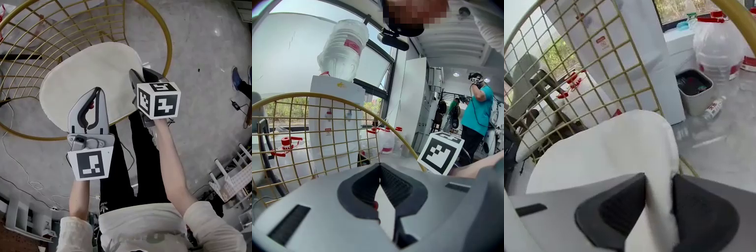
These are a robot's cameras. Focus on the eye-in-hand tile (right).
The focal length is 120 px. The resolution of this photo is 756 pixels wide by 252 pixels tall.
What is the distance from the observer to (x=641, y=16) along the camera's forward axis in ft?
0.832

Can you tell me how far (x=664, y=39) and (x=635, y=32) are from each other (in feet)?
0.317

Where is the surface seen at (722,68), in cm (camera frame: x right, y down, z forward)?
(47.3, -30.3, 43.4)

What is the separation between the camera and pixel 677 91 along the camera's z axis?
0.476 m

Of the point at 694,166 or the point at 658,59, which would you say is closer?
the point at 658,59

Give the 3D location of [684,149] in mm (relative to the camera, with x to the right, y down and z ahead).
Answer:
(286, 131, 567)

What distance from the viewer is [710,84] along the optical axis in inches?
19.36

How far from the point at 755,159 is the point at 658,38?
0.675 m

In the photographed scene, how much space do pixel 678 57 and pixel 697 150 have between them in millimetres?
605

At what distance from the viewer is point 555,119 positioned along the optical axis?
0.538m

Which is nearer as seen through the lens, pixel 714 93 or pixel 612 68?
pixel 612 68

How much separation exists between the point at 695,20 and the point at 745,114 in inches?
26.25

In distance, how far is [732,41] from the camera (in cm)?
32.6

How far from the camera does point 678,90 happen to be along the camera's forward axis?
1.547 feet

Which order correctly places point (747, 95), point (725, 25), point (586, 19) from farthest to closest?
point (747, 95), point (725, 25), point (586, 19)

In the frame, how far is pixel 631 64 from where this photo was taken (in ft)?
1.245

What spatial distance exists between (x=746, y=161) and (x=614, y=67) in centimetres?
71.2

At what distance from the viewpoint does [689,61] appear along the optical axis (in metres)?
0.649

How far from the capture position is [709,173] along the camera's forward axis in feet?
1.441

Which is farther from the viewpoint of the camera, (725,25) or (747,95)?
(747,95)

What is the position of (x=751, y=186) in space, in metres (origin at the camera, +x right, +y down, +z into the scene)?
(0.506, 0.285, 0.298)

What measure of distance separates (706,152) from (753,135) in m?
0.280

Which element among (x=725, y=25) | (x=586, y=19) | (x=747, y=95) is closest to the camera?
(x=586, y=19)
